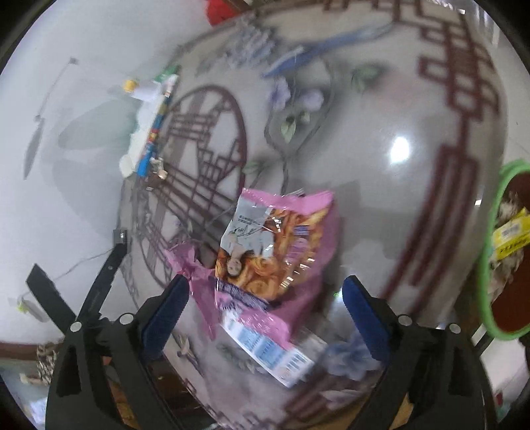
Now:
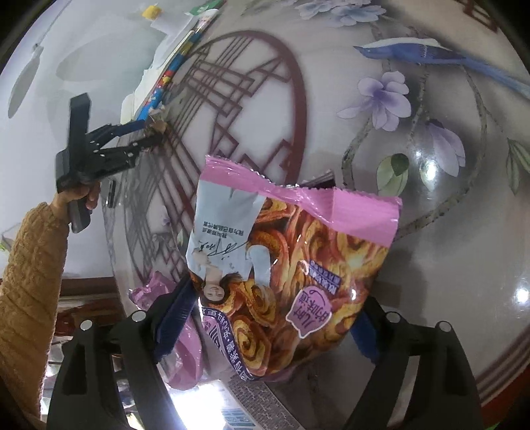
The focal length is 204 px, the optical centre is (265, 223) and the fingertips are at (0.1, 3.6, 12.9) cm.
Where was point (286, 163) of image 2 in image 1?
[239, 149]
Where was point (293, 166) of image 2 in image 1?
[243, 149]
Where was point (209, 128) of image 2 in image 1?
[194, 153]
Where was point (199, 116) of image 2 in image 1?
[186, 149]
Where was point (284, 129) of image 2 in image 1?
[234, 134]
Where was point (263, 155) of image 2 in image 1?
[227, 151]
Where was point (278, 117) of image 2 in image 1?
[230, 131]
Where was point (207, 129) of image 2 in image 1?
[194, 154]
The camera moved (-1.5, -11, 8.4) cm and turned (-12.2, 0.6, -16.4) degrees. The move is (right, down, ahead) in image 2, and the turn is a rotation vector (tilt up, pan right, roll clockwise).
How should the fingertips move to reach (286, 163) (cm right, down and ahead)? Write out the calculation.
In image 1: (239, 149)
Lens distortion: too large to triangulate
Depth ≈ 14.1 cm
Right of the camera ≈ 1.5 cm
Down from the camera ≈ -4.3 cm
From the fingertips = (right, down, depth) - fingertips = (1.5, -4.3, 14.1) - (0.1, 3.6, 12.9) = (1.4, -7.9, 1.2) cm
Between the fingers? no
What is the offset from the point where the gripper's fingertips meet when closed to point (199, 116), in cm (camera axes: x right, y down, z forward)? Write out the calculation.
In image 1: (186, 149)
Lens distortion: significant, but it mostly cancels in the depth
Without the rotation = (186, 149) rotated by (12.2, -0.6, 16.4) degrees = (208, 72)
Disparity in y = 72 - 116 = -44 px
Pixels from centre = 72 - 223 = -151 px
Depth = (focal length * move down - pixels from centre * move ahead) / disparity = (204 * (-11) - (-151) * 8.4) / (-44) = (-2244 - (-1268.4)) / (-44) = -975.6 / (-44) = 22.2 cm
Right of the camera ≈ -8.3 cm
Down from the camera ≈ -13.4 cm
From the fingertips = (right, down, depth) - fingertips = (-8.3, -13.4, 22.2) - (0.1, 3.6, 12.9) = (-8.4, -17.0, 9.3) cm
Between the fingers? no
